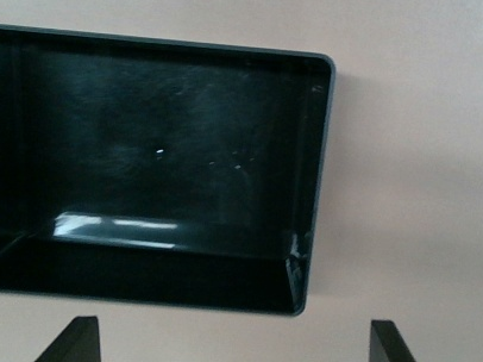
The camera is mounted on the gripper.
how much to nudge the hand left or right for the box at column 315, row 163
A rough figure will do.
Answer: 56 millimetres to the right, roughly.
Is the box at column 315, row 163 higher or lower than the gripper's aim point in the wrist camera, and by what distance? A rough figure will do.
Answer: Move 29 millimetres up.
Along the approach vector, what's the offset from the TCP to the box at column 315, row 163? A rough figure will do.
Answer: The box at column 315, row 163 is 270 millimetres ahead.
